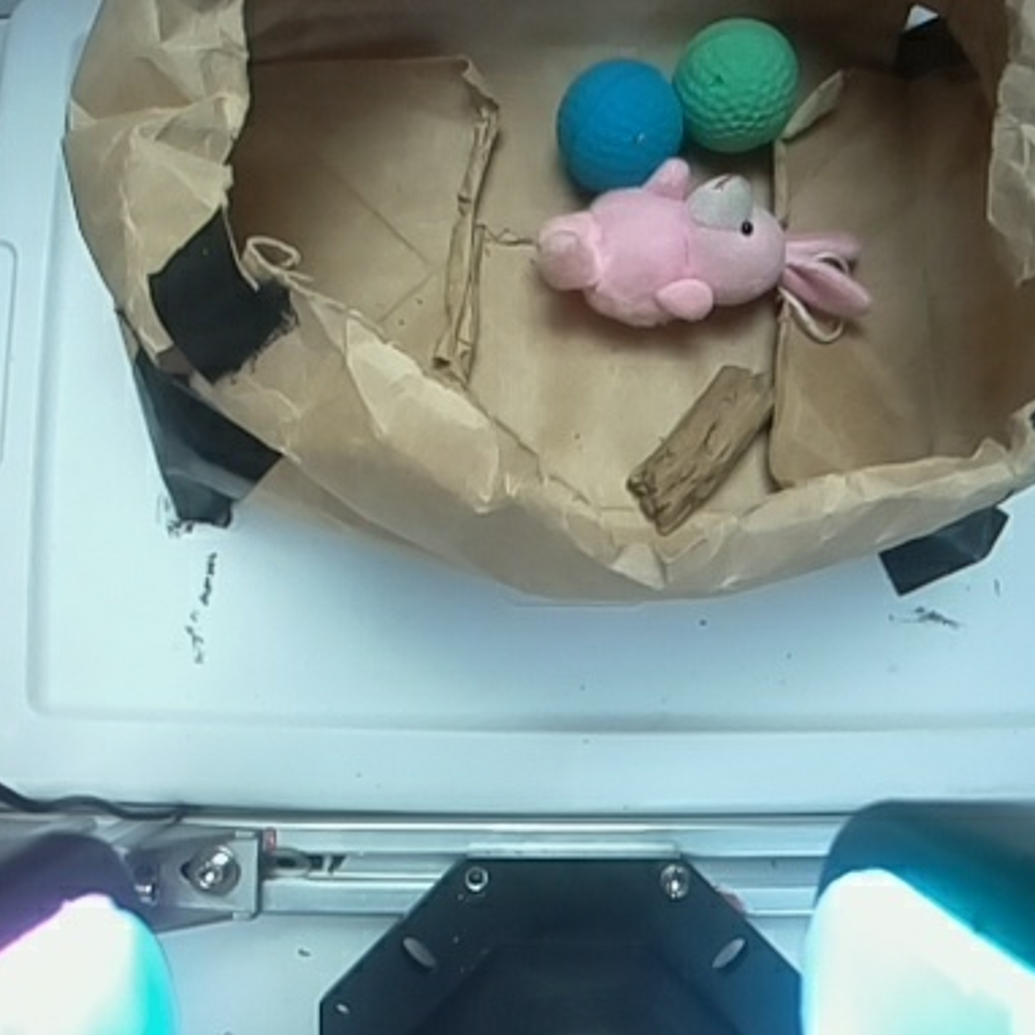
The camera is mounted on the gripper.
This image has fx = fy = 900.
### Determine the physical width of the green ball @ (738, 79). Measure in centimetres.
Close to 3.7 centimetres.

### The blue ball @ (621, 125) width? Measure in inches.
Close to 1.5 inches.

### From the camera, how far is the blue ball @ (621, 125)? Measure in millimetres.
It's roughly 266 millimetres from the lens.

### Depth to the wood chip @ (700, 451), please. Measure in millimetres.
The wood chip @ (700, 451) sits about 279 millimetres away.

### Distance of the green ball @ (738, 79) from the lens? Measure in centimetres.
It's 26.6 centimetres away.

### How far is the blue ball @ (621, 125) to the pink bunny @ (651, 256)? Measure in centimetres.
Approximately 4.1 centimetres.

